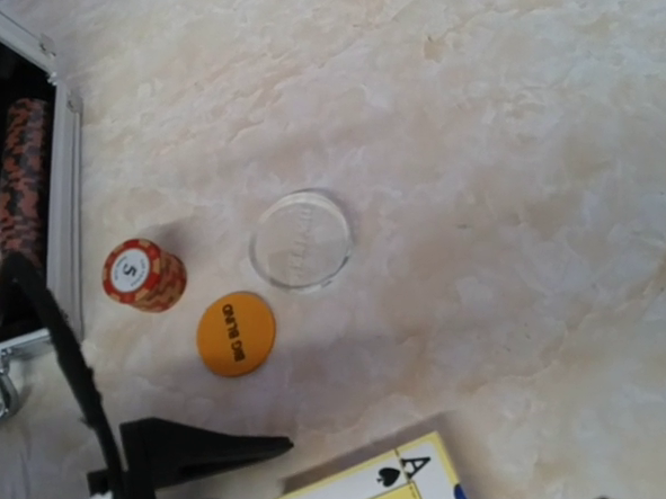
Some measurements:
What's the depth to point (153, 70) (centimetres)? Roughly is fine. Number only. 43
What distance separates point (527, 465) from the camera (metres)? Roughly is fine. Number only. 0.27
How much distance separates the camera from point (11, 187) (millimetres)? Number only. 363
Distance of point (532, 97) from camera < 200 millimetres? no
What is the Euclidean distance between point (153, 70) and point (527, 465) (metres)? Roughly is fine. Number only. 0.38
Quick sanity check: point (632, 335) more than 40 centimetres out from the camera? no
